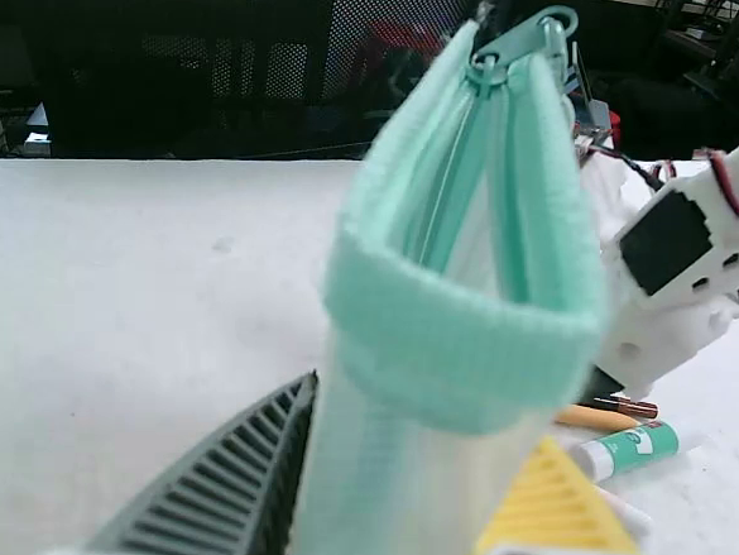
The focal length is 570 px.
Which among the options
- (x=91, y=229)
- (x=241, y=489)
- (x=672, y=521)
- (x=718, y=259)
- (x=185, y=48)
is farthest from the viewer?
(x=185, y=48)

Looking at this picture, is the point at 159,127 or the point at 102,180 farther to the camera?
the point at 159,127

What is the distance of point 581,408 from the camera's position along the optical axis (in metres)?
0.346

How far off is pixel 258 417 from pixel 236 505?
0.020 m

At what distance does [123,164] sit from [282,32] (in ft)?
0.772

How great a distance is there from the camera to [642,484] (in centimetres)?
31.1

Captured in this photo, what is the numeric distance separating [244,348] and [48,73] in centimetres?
44.0

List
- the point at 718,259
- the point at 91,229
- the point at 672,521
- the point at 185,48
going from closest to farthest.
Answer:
1. the point at 718,259
2. the point at 672,521
3. the point at 91,229
4. the point at 185,48

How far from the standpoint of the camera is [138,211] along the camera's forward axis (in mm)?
432

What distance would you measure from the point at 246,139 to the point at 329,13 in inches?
6.94

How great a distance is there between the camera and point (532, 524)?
8.8 centimetres

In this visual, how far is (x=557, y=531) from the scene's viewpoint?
8.6 cm

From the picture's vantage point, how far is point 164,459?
0.922ft

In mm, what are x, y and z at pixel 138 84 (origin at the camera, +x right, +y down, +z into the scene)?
(-248, -207, 607)

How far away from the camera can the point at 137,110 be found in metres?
0.630

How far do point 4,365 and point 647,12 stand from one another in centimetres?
230.1

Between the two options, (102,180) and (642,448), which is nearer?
(642,448)

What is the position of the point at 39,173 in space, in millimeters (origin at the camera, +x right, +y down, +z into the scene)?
(-261, -82, 448)

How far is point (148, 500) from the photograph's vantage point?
0.085 meters

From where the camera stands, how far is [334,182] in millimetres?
506

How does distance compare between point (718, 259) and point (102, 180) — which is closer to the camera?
point (718, 259)

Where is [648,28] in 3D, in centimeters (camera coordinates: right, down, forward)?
(101.0, -90.1, 207.9)

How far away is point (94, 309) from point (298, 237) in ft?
0.503
